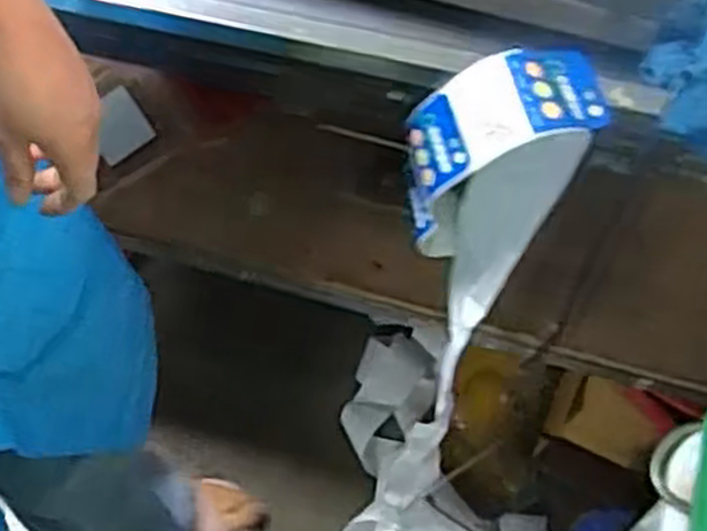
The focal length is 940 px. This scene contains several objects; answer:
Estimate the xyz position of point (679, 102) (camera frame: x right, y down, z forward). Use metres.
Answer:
(0.195, -0.098, 0.615)

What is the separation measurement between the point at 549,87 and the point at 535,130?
3.2 centimetres

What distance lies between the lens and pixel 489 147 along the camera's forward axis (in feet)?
2.083

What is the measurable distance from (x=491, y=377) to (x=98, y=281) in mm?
796

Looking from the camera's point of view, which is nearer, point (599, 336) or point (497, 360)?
point (599, 336)

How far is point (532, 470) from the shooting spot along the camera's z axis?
126.8 centimetres

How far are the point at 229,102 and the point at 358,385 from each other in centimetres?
48.6

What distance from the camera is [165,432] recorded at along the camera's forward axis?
4.255 feet

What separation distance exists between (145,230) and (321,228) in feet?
0.638

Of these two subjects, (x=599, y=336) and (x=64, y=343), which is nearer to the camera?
(x=64, y=343)

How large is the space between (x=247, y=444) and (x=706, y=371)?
2.000 feet

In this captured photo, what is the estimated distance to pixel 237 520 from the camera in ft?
4.052

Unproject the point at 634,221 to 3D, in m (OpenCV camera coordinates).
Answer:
(0.281, -0.044, 1.018)

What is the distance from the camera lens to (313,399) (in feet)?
4.377

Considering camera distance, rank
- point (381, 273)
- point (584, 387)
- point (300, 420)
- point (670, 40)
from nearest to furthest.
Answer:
point (670, 40) → point (381, 273) → point (584, 387) → point (300, 420)

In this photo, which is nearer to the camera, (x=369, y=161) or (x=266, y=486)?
(x=369, y=161)

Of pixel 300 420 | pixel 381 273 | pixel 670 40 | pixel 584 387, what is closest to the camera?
pixel 670 40

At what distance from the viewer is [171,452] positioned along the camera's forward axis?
1.276 m

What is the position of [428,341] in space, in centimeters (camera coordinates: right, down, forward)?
(10.4, 10.9, 136.5)

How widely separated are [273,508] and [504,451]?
0.320 metres

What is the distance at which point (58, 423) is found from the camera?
697 mm

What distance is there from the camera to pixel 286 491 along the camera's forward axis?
4.228 ft

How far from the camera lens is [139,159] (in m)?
1.036
